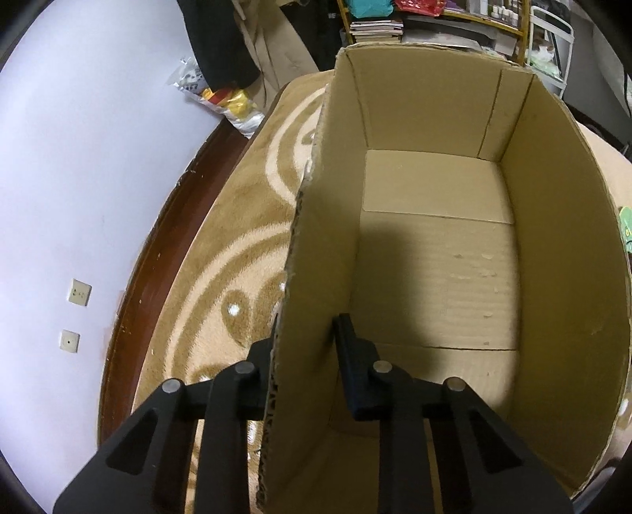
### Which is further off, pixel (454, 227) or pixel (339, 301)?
Pixel (454, 227) sits farther back.

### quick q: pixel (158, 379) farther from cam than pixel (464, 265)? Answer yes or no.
Yes

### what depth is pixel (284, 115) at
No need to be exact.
Looks like 13 inches.

